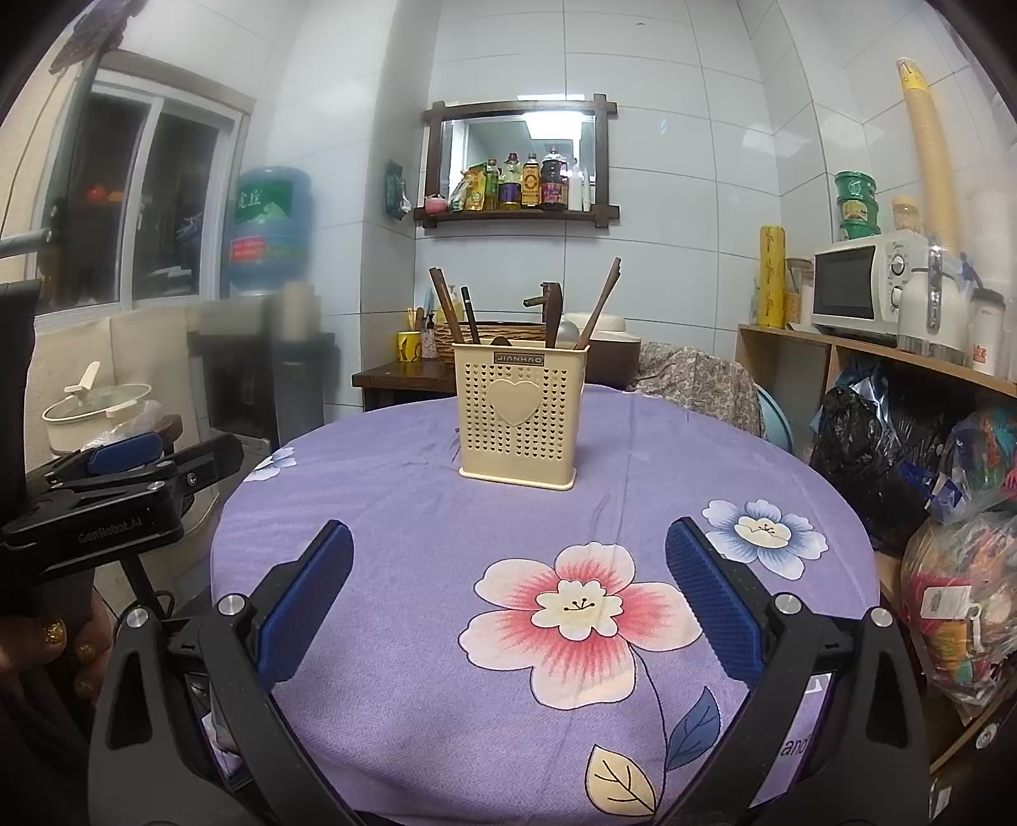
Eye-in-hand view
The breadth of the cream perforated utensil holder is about 0.131 metres.
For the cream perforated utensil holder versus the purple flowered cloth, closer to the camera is the purple flowered cloth.
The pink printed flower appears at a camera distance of 0.236 metres.
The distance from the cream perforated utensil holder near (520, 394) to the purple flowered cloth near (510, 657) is 0.262 metres.
